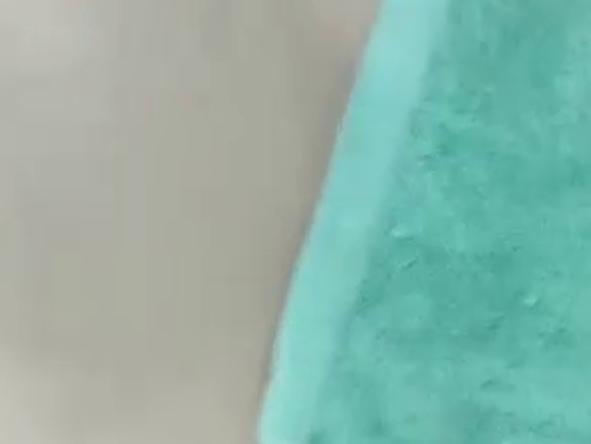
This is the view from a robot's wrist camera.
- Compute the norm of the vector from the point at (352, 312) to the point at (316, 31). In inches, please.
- Approx. 3.5 inches
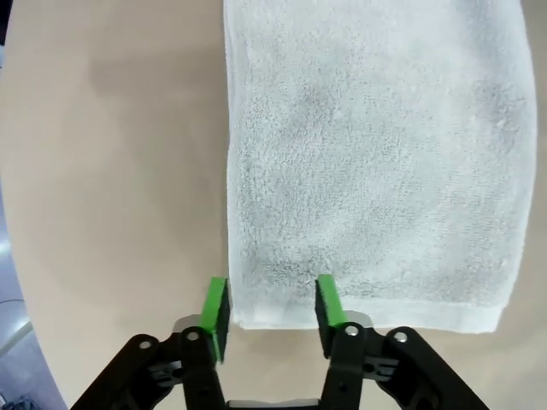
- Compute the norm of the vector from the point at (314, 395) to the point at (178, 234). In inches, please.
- Approx. 6.2 inches
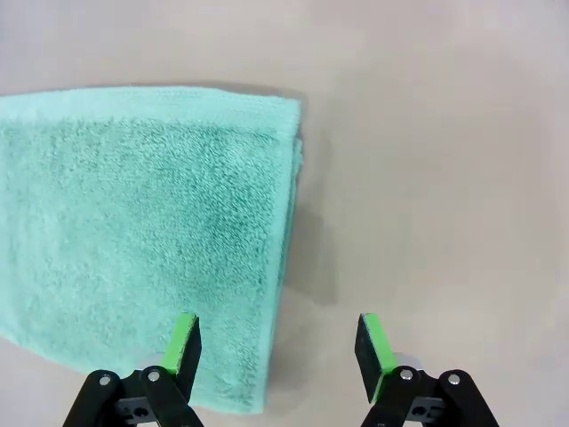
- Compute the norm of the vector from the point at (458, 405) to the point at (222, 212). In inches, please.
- Approx. 5.1 inches
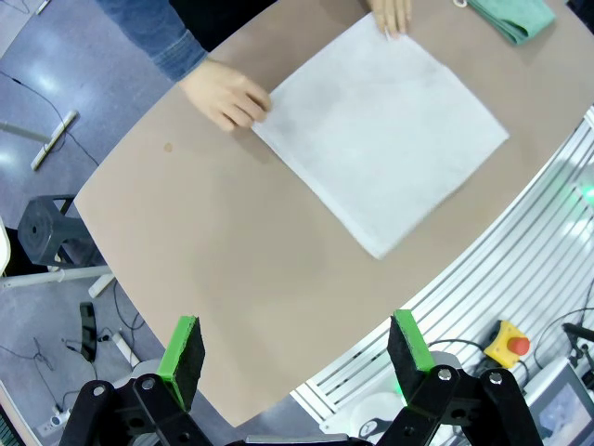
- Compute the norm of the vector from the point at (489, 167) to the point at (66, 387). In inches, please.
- Approx. 97.8 inches
